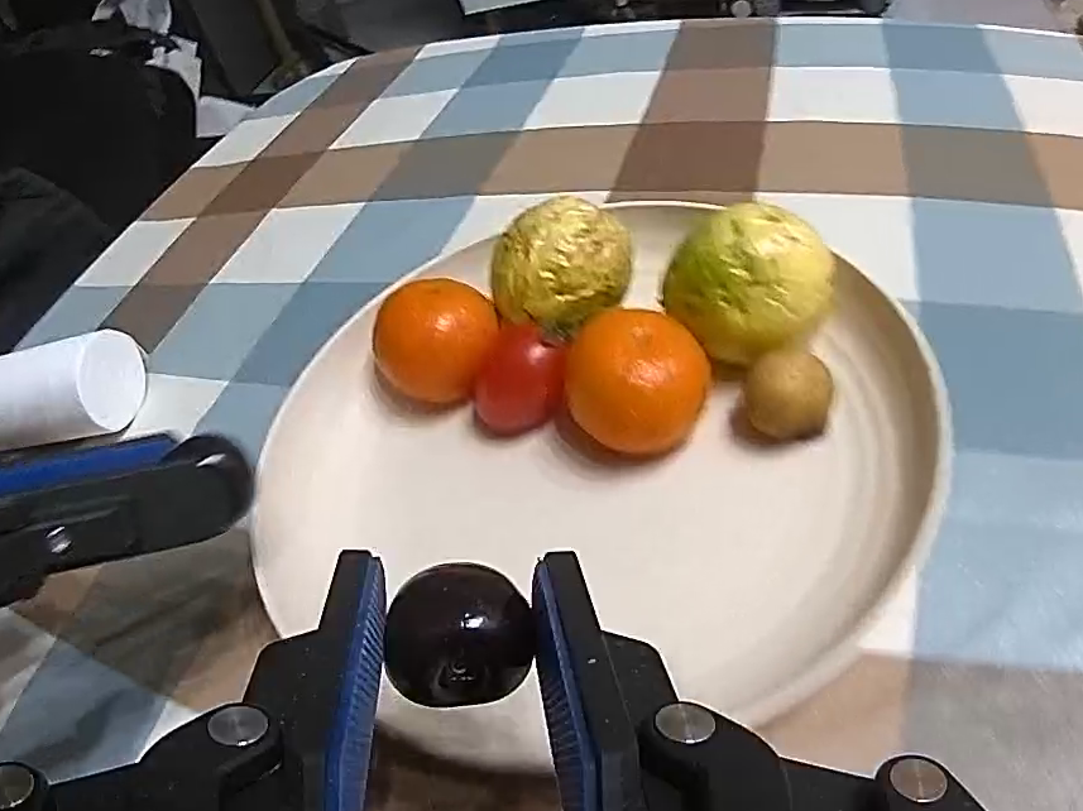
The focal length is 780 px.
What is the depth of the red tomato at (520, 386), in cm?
24.1
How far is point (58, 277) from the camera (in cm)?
62.6
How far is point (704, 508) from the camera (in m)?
0.20
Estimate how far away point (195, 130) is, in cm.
82.5
